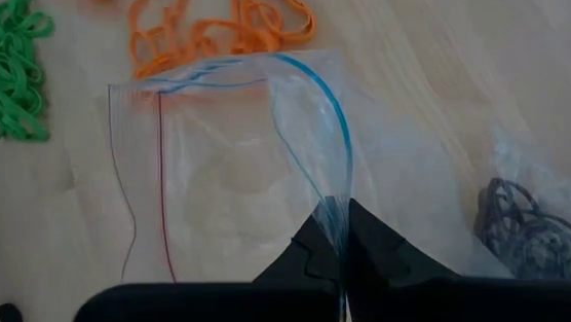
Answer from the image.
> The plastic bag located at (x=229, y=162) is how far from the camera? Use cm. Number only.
26.3
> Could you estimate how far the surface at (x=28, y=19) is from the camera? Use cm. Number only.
32.5
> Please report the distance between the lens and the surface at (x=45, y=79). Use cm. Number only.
32.0
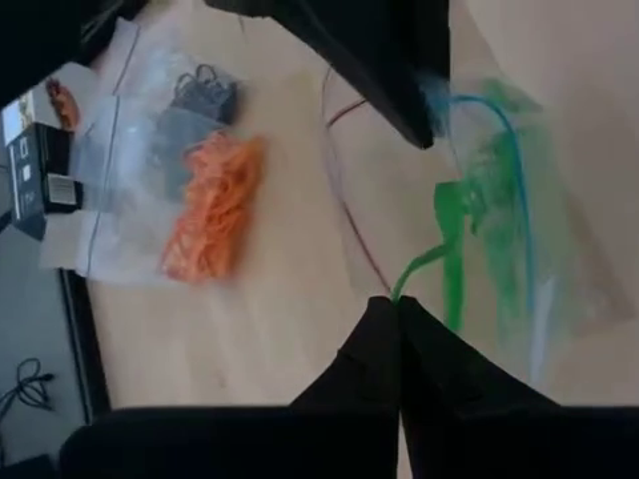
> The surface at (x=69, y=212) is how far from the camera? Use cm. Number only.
44.6
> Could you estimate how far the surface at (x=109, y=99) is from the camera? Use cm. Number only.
41.1
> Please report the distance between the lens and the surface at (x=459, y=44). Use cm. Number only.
29.0
